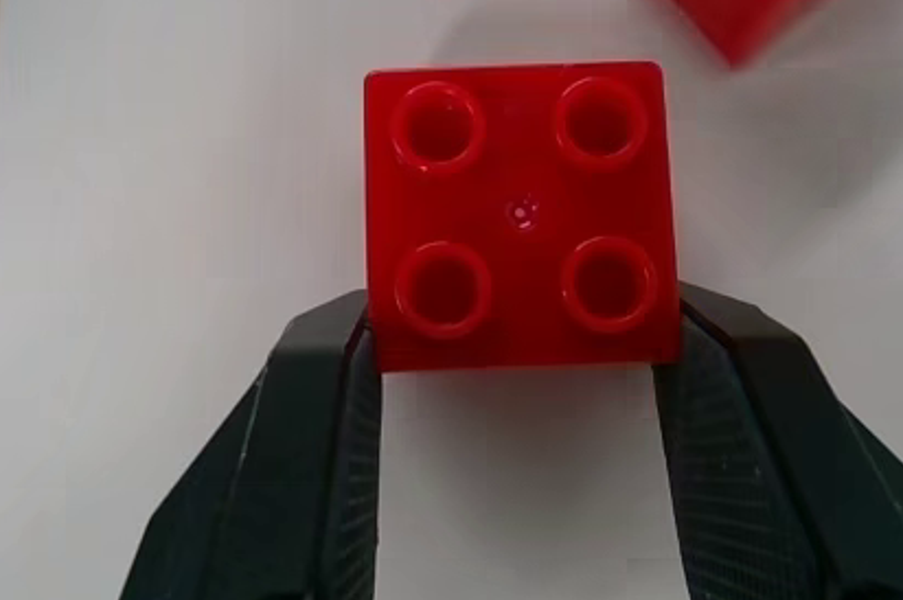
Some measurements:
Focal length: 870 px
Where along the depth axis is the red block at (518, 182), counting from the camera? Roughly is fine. 9 centimetres
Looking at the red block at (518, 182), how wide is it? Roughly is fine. 3 centimetres
